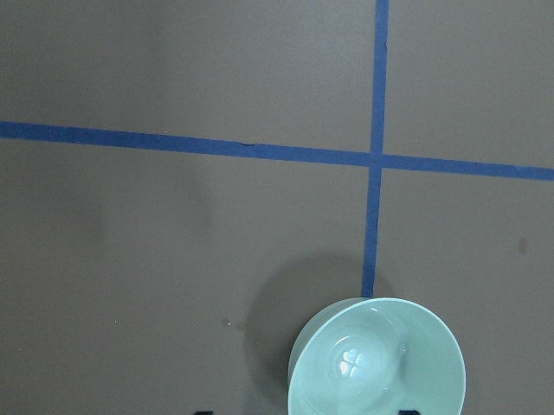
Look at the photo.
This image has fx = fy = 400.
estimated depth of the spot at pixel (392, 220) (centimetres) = 29.7
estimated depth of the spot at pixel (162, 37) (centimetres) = 25.8
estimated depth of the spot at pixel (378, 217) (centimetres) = 29.5
